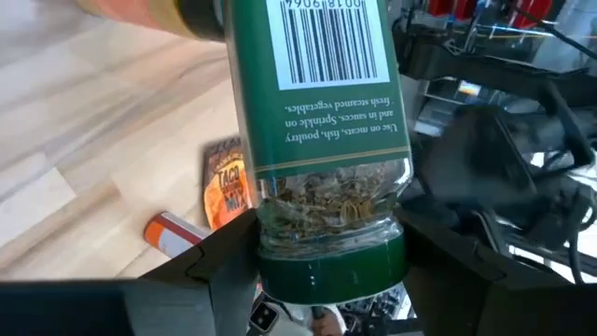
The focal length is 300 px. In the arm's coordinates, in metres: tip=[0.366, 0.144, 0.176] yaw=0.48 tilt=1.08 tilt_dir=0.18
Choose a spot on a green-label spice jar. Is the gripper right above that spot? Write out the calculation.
Green-label spice jar: pixel (326, 140)
Spot straight below the gripper: (51, 117)
Error right in the picture ~ -0.011 m (measured parallel to the ground, though from here the point appears right of the landing spot)
Error up in the picture ~ 0.040 m (measured parallel to the ground, though from here the point appears below the landing spot)
Picture right, in the arm's axes = (cos(yaw), sin(yaw)) = (cos(0.48), sin(0.48)) = (0.887, 0.462)
Picture up, in the arm's axes = (-sin(yaw), cos(yaw)) = (-0.462, 0.887)
Move = error right * picture right + error up * picture up = -0.011 * (0.887, 0.462) + 0.040 * (-0.462, 0.887) = (-0.028, 0.030) m
Target = tip + move = (0.366, 0.144) + (-0.028, 0.030) = (0.338, 0.174) m
Length of the move = sqrt((-0.028)**2 + 0.030**2) = 0.041 m
Lined up (within 0.02 m)? 0.041 >= 0.02, so no
